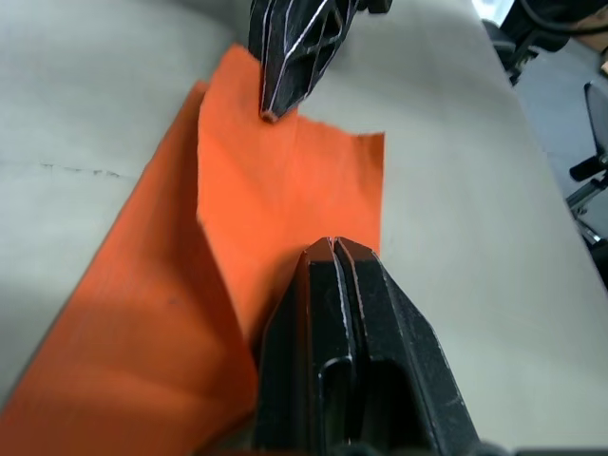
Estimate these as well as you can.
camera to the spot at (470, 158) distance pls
14.8 centimeters
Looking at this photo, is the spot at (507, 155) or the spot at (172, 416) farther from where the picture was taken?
The spot at (507, 155)
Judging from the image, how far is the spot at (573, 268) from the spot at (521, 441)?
6.7 centimeters
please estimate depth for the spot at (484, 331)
10.1 centimeters
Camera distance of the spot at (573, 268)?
12.5 centimeters
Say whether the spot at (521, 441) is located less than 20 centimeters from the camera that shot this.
Yes
